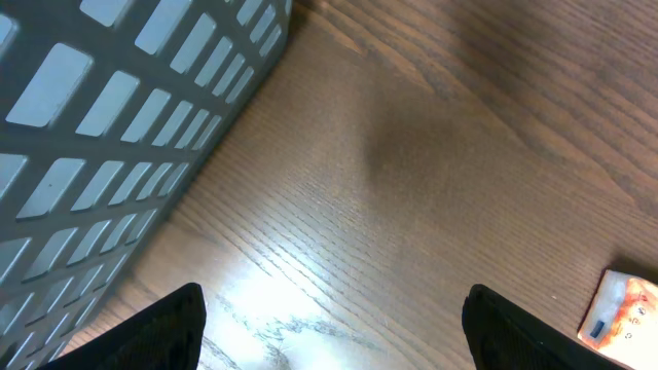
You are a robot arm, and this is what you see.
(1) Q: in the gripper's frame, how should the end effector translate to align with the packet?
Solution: 0.190 m to the right and 0.110 m down
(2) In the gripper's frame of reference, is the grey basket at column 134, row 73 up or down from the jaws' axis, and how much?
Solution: 0.056 m up
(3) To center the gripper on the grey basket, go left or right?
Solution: left
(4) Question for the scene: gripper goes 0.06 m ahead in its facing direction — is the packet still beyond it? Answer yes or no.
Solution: yes
